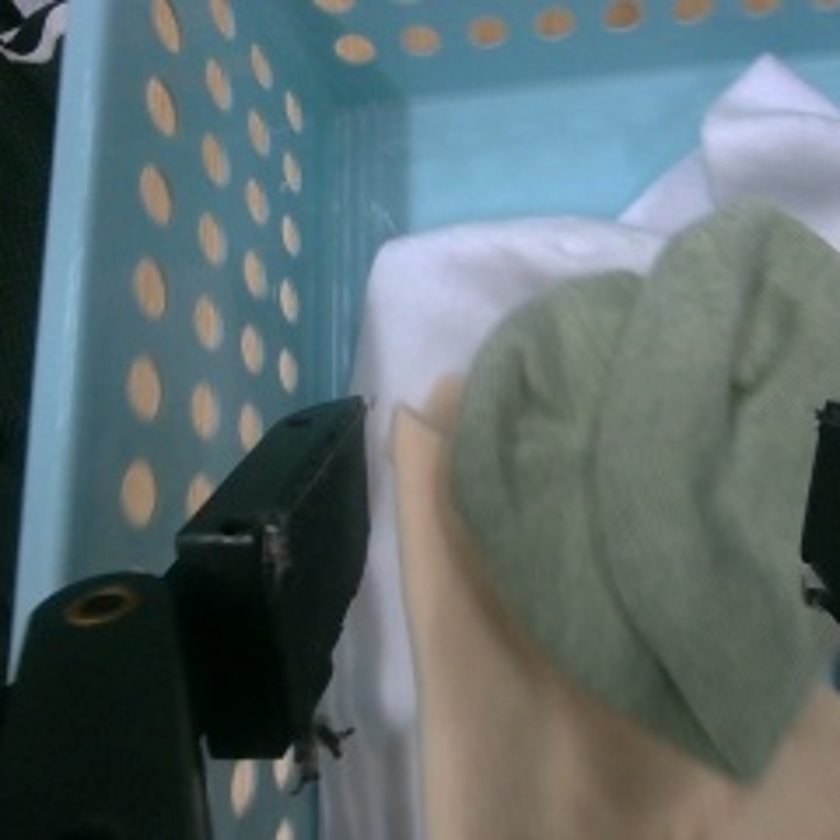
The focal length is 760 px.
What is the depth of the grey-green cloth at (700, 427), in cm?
14.5
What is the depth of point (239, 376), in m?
0.137
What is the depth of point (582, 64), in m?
0.178
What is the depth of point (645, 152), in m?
0.179
